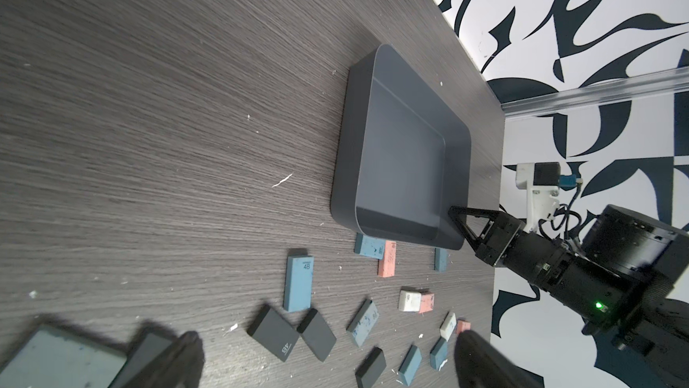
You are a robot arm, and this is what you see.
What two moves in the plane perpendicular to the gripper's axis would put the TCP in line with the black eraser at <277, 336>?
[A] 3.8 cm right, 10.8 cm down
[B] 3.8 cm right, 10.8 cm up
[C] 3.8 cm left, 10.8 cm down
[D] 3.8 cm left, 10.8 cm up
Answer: [C] 3.8 cm left, 10.8 cm down
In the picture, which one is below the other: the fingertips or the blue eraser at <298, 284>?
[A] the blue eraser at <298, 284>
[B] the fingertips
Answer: [B] the fingertips
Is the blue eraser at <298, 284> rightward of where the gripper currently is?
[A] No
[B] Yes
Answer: [A] No
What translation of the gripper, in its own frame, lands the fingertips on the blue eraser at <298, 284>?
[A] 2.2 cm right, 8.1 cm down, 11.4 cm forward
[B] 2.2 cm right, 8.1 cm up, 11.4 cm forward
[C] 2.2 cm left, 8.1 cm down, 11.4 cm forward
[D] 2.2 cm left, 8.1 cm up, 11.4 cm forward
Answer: [C] 2.2 cm left, 8.1 cm down, 11.4 cm forward
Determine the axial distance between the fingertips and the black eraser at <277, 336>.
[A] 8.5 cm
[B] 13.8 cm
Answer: [A] 8.5 cm
